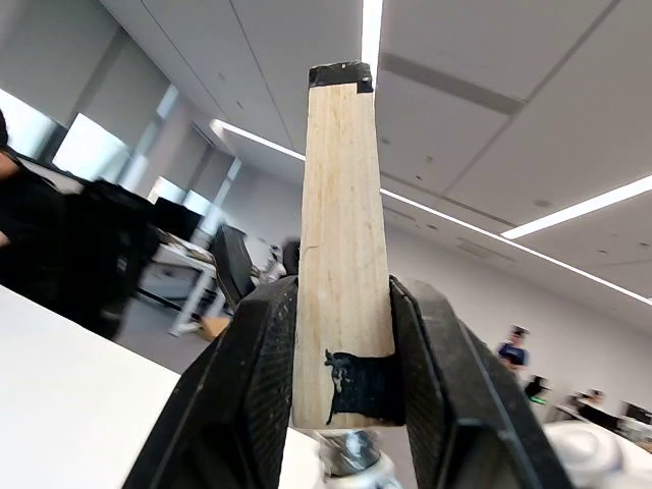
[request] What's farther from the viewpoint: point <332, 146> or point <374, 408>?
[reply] Point <332, 146>.
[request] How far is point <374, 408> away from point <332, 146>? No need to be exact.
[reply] 9cm.
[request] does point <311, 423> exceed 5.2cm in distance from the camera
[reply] Yep.
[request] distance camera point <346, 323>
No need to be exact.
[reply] 9cm.
